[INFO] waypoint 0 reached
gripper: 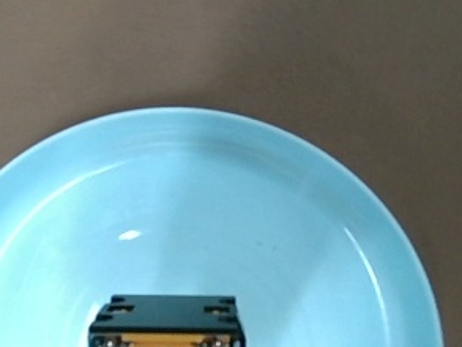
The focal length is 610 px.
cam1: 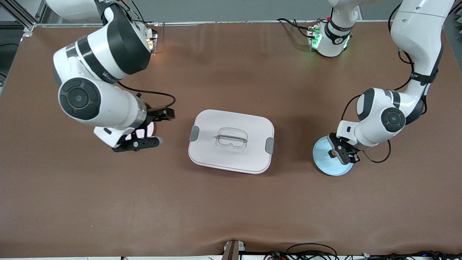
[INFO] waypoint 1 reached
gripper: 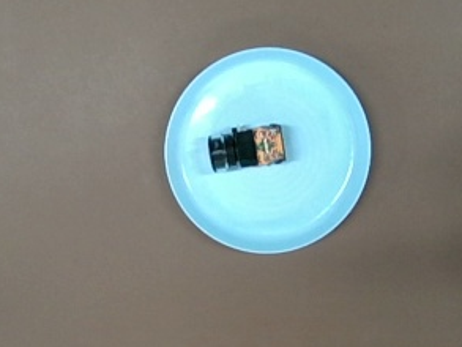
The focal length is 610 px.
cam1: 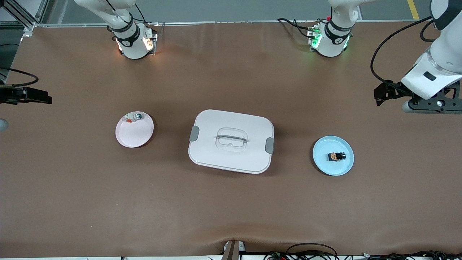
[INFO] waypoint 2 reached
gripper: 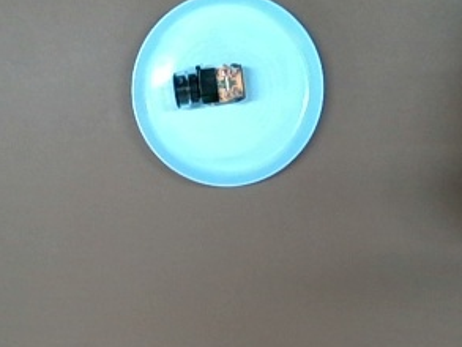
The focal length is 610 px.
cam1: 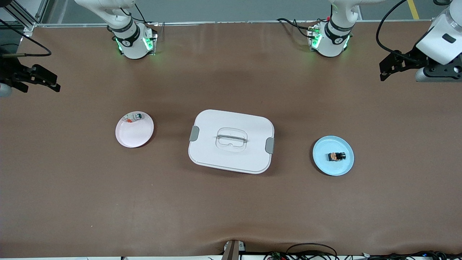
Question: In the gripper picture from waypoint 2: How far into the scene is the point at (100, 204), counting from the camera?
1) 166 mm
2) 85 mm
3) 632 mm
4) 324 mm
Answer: 3

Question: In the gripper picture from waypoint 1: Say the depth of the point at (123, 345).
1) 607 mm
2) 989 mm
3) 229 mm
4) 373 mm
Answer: 1

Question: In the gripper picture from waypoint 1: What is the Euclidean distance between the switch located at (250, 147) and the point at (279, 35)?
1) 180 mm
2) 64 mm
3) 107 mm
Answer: 3

